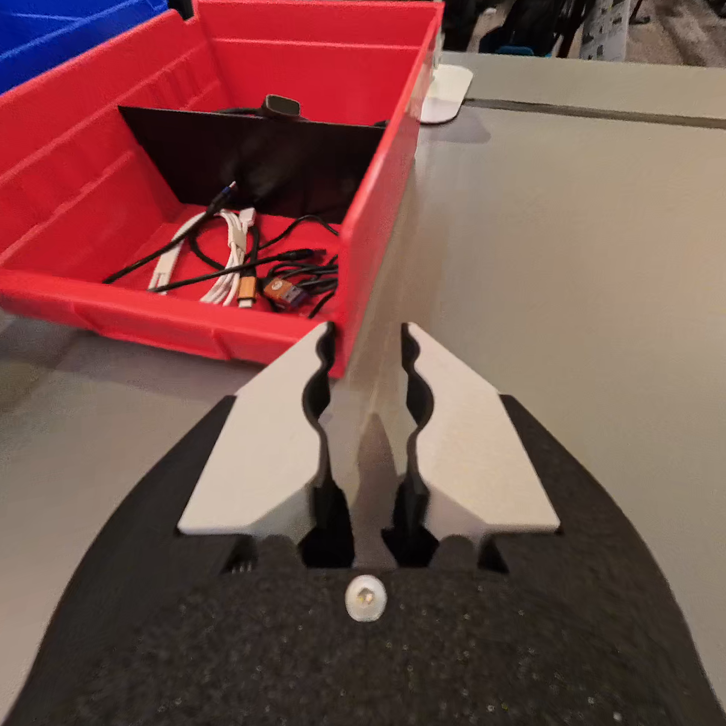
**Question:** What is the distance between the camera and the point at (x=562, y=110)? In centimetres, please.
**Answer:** Estimated at 38.4 centimetres.

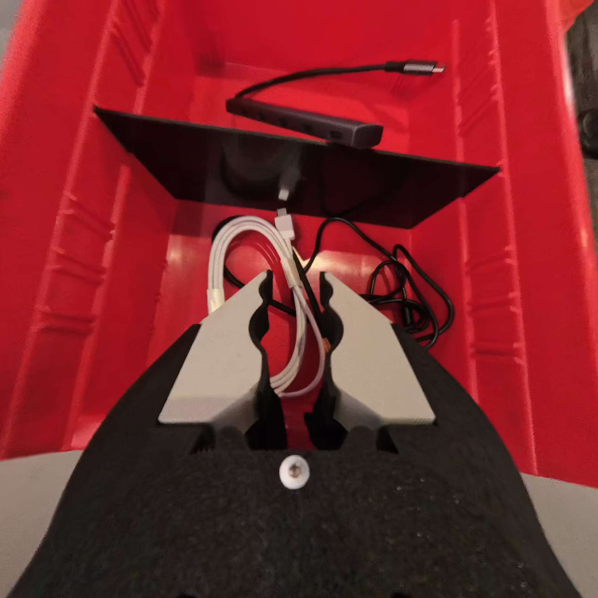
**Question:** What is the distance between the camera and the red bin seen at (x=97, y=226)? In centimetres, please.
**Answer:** Estimated at 11.7 centimetres.

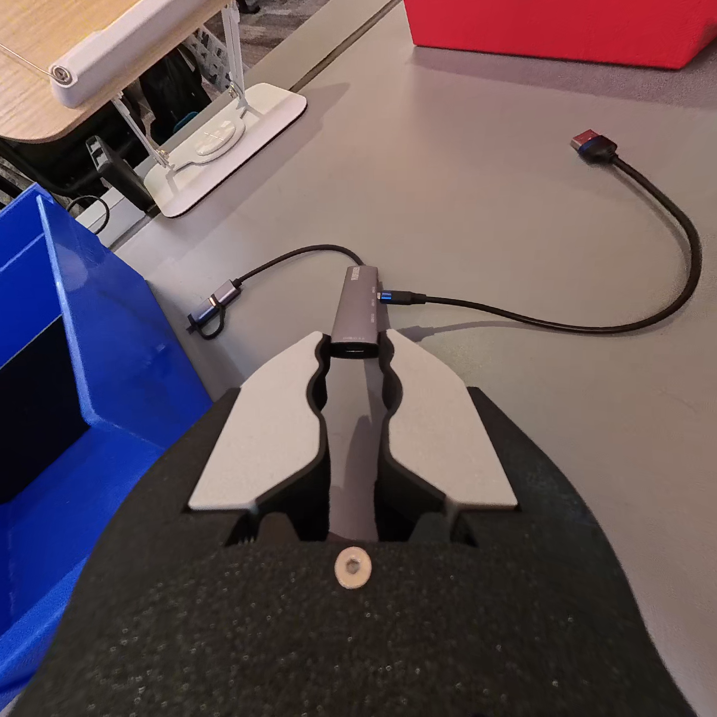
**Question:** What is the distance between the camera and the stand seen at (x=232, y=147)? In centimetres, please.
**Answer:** Estimated at 38.1 centimetres.

